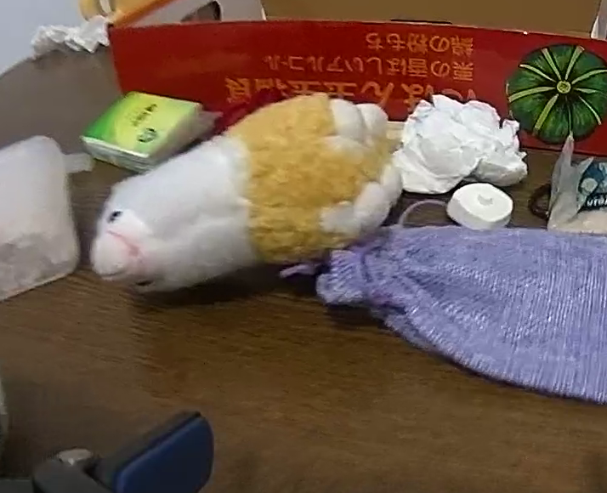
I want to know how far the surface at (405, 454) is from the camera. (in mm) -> 187mm
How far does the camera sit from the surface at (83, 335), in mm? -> 252mm
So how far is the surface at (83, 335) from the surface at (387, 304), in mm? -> 127mm
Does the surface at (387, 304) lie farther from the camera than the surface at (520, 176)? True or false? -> false
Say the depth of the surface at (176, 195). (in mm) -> 226mm
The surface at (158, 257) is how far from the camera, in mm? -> 227mm
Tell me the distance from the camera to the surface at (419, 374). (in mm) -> 213mm
